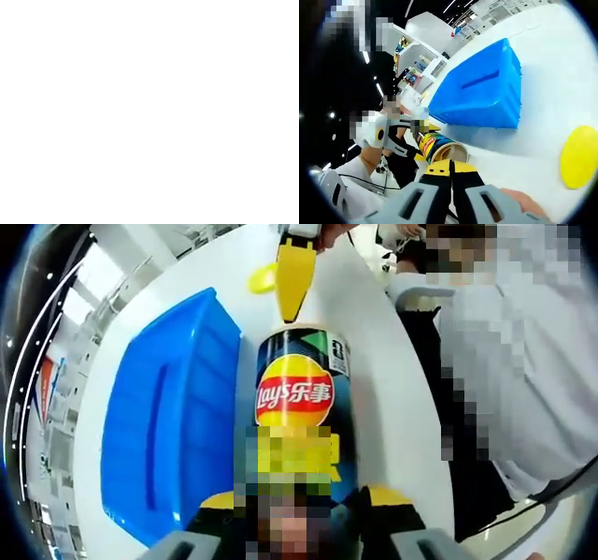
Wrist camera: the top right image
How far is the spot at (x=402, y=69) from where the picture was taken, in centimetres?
128 centimetres.

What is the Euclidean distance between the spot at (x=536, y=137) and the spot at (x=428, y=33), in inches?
116 inches.

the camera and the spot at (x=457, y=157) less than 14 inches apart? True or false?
True.

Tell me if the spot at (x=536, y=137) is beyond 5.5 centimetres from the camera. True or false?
True.

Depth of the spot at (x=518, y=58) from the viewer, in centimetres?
18 centimetres.

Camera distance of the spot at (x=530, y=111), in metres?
0.11 metres.

